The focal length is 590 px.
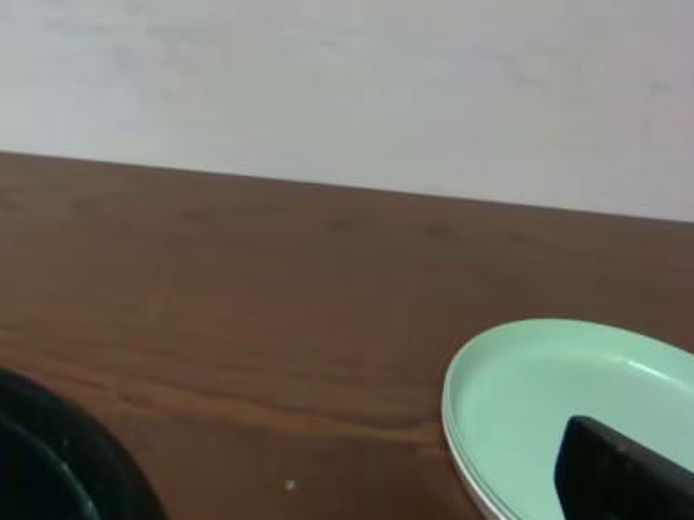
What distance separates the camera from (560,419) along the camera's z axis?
35.5cm

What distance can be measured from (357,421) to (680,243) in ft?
1.35

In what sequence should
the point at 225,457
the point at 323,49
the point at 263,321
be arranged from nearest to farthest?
the point at 225,457, the point at 263,321, the point at 323,49

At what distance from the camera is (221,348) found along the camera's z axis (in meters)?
0.37

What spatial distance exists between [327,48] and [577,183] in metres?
0.28

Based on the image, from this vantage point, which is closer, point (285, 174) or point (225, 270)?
point (225, 270)

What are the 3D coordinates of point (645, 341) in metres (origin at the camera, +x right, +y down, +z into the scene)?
(0.181, 0.050, 0.393)

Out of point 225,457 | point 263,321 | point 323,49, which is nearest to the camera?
point 225,457

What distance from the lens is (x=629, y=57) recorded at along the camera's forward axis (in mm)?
558

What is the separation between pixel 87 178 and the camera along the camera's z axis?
1.837 ft

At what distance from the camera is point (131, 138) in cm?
58.8

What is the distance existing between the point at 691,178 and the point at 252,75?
17.00 inches

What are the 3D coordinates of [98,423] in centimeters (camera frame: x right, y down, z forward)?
(-13.4, 8.9, 30.3)

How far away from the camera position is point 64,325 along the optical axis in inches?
14.49

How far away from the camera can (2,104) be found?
0.57 meters

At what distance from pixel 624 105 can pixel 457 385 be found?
1.205 ft

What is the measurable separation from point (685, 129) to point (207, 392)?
506 mm

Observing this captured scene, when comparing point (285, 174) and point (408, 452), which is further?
point (285, 174)

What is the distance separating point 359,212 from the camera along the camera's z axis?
0.57 metres

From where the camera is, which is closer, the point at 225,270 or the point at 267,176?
the point at 225,270

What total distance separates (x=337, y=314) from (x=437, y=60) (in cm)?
27.3

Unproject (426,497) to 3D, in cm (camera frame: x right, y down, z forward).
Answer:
(3.8, 11.8, 30.2)

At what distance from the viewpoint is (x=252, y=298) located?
16.74 inches
